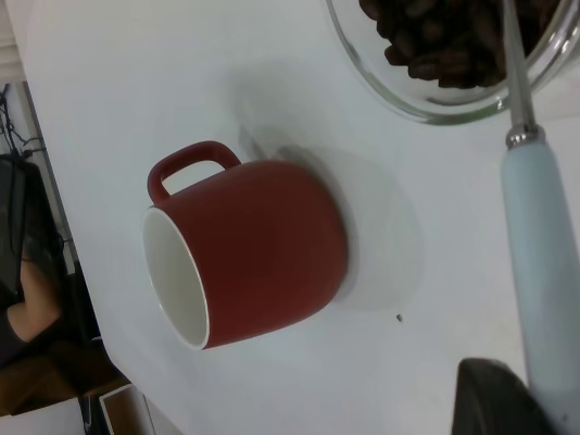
Given pixel (100, 383) and pixel (569, 170), the farther one from the lens is pixel (100, 383).
Pixel (98, 211) is at a depth of 30.2 inches.
From the viewpoint of this photo, pixel (289, 232) is 13.0 inches away.
From pixel (366, 255) to pixel (461, 78) it is 7.0 inches.
The camera sees pixel (366, 255) at a depth of 13.6 inches.
Between pixel (461, 78) and pixel (109, 430), the object deeper in the scene is pixel (109, 430).
